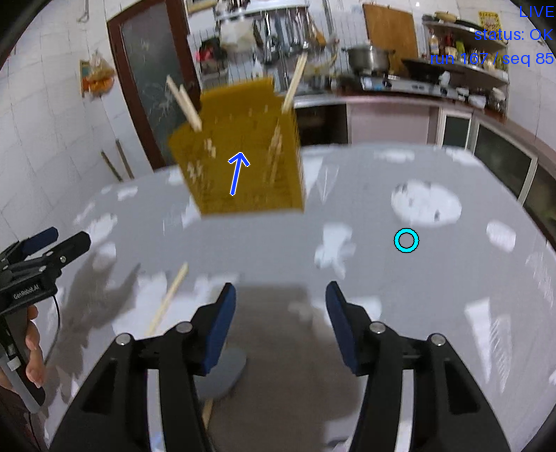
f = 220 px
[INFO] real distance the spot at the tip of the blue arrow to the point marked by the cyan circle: 8.2 inches.
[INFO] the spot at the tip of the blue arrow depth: 9.1 inches.
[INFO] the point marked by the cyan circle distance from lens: 8.1 inches.
